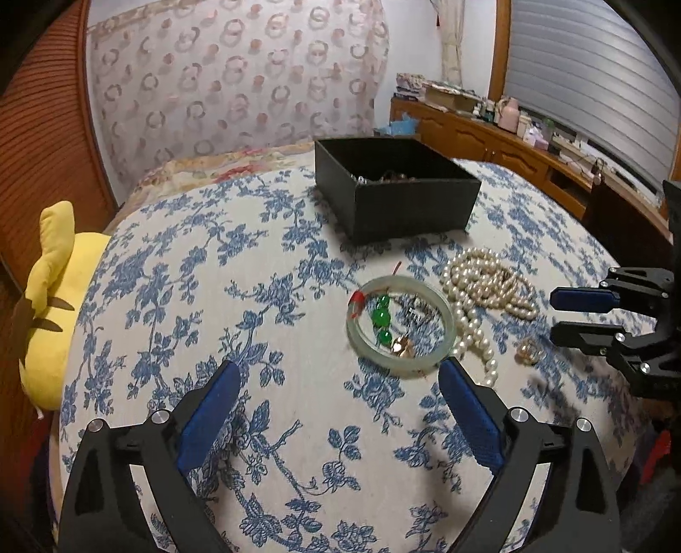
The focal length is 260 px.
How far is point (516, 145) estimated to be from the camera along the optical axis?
1.025 meters

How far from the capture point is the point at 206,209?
25.5 cm

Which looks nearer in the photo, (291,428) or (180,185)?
(291,428)

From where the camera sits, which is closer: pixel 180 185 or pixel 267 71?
pixel 180 185

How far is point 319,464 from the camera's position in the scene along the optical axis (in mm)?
107

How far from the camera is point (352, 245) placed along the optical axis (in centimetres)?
21.6

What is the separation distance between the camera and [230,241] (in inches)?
8.56

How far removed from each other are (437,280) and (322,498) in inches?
6.59

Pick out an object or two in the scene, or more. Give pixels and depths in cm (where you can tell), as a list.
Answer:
- patterned curtain [234,76]: 129.5 cm
- pale jade bangle [400,365]
- wooden cabinet [489,136]: 116.4 cm
- black box [395,191]: 18.6 cm
- yellow plush toy [51,297]

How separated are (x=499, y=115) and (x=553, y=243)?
1.645 metres

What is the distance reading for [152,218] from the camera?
0.822 feet

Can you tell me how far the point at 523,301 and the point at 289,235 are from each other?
0.209 m

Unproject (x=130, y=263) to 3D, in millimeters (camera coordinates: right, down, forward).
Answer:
(-208, -26, 197)

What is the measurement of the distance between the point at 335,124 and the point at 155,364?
2215mm

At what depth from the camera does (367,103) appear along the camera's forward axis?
1.770 meters

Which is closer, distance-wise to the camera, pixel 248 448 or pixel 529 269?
pixel 248 448

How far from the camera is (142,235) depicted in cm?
22.8

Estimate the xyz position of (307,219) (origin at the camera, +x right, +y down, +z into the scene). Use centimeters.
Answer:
(-3.2, -6.7, 24.1)
